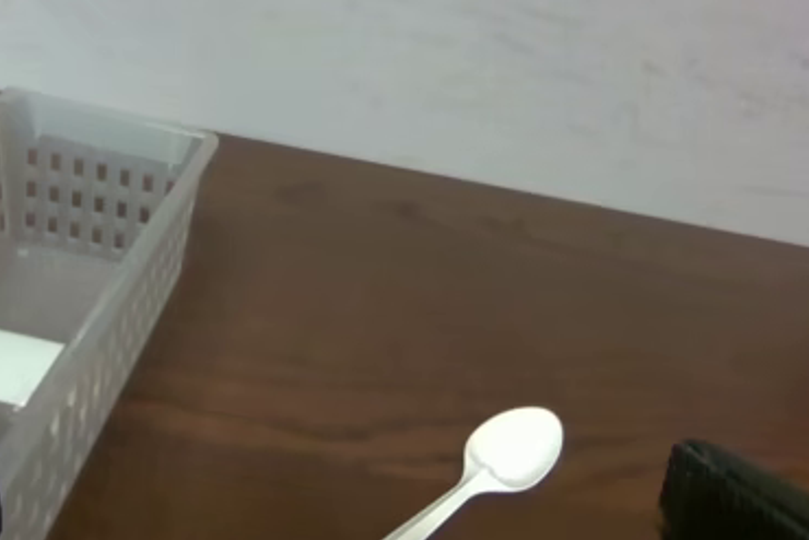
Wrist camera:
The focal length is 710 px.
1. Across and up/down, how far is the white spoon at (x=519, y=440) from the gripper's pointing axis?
right 9.8 cm and down 16.0 cm
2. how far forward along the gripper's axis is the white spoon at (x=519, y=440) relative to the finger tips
roughly 20.1 cm
